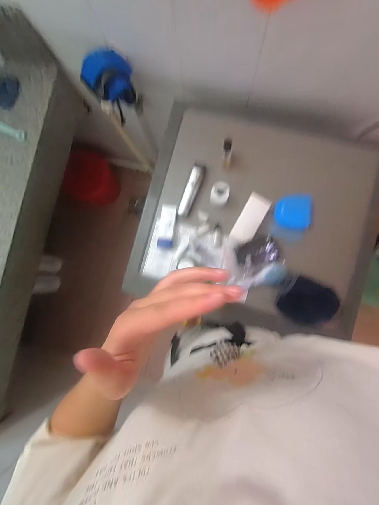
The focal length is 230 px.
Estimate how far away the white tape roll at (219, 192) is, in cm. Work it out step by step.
Opposite edges: (219, 181), (219, 207)
Real size ≈ 6.4 cm
Size in the image = 207 − 181 = 26 px
Distance from the camera = focal length × real size / size in the image = 230 × 6.4 / 26 = 56.6 cm
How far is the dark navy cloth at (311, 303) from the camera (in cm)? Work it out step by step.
Opposite edges: (280, 287), (336, 313)
Real size ≈ 14.6 cm
Size in the image = √((336 − 280)² + (313 − 287)²) = 62 px
Distance from the camera = focal length × real size / size in the image = 230 × 14.6 / 62 = 54.2 cm
